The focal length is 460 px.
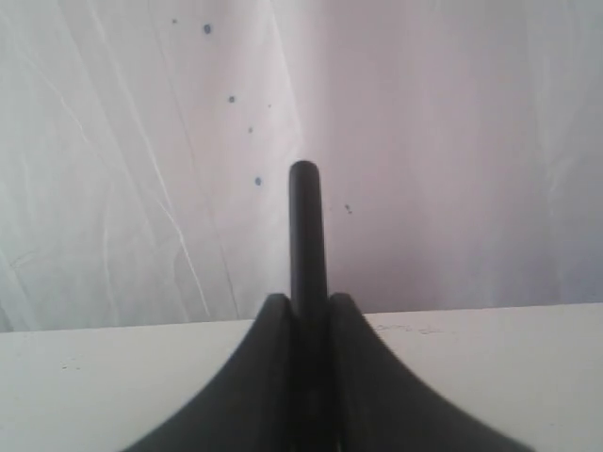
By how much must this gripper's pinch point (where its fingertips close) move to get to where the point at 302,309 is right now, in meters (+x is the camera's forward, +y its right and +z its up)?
(-0.017, -0.001, 0.011)

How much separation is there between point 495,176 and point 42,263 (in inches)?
26.24

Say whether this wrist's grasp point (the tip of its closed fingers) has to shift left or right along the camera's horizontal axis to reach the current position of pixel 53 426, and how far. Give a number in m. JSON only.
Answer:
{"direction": "left", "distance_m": 0.234}

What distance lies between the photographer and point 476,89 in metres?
0.482

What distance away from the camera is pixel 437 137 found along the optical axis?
0.507 metres

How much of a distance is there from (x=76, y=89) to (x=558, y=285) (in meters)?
0.638

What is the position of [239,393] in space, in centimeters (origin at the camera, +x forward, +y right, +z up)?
(7.5, -1.0, -3.0)

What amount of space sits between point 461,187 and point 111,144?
1.481ft

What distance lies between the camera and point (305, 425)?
0.094m

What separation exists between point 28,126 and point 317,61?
0.422 m

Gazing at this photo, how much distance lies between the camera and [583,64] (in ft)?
1.483

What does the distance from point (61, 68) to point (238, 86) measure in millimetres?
244

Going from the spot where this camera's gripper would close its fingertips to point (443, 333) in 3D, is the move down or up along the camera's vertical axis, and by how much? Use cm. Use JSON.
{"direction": "down", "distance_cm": 8.7}

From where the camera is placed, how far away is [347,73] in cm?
50.8

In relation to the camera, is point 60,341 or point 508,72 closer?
point 508,72

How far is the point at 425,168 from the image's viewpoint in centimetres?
52.1

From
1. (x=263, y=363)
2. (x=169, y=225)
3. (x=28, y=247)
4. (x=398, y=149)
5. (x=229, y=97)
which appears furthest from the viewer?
(x=28, y=247)

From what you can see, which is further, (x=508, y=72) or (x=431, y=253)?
(x=431, y=253)

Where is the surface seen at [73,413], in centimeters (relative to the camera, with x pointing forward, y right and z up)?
(45.1, -21.8, -20.0)

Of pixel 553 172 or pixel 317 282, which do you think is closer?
pixel 317 282

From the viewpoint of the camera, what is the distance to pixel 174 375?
1.556ft

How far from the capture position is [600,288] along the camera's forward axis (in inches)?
20.43

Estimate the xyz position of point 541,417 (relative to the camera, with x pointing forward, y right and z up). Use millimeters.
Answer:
(326, 167, -147)

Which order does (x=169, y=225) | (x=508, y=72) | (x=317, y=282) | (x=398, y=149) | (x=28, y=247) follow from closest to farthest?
(x=317, y=282) → (x=508, y=72) → (x=398, y=149) → (x=169, y=225) → (x=28, y=247)

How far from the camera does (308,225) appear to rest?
0.363 ft

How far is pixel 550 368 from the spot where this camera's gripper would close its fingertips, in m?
0.330

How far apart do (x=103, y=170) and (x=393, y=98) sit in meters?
0.406
